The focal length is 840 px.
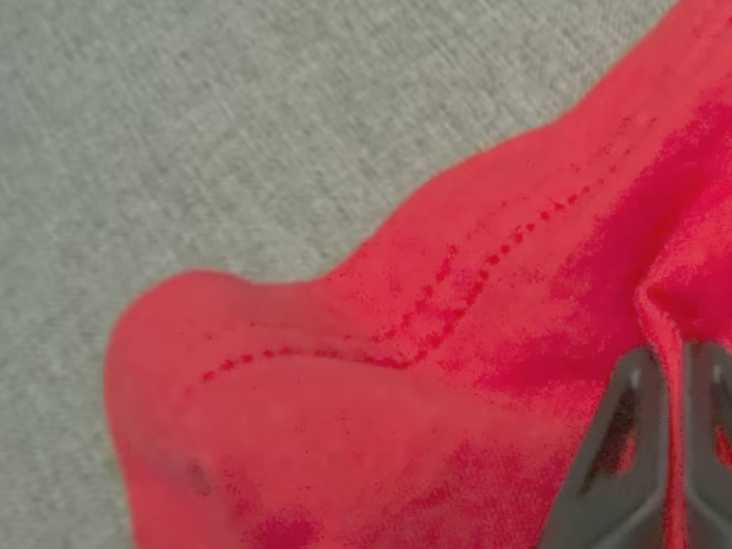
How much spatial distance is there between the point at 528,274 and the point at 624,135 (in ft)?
0.074

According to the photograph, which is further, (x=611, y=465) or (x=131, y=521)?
(x=131, y=521)

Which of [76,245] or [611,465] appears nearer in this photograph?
[611,465]

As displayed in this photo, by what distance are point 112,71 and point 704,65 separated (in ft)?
0.295

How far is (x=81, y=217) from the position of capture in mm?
135

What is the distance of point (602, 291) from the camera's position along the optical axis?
0.099 meters

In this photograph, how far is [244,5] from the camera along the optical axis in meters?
0.140

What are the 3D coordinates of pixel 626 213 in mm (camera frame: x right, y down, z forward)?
(31, -8, 99)

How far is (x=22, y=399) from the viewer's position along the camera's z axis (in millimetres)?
127

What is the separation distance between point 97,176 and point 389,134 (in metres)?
0.044

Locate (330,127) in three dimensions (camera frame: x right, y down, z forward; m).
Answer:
(-0.004, -0.021, 0.125)

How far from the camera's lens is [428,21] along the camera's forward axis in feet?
0.409

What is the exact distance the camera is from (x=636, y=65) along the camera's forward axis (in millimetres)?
110

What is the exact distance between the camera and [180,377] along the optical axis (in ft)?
0.358

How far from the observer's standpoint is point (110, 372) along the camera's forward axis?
119 millimetres

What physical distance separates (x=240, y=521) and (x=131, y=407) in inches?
0.97

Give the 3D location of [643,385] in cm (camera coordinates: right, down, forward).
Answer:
(2.9, 1.2, 8.6)

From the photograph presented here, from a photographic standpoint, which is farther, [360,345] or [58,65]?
[58,65]

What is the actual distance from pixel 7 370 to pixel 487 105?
0.073 m

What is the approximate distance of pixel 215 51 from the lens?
0.138 meters

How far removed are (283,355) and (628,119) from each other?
0.171 feet
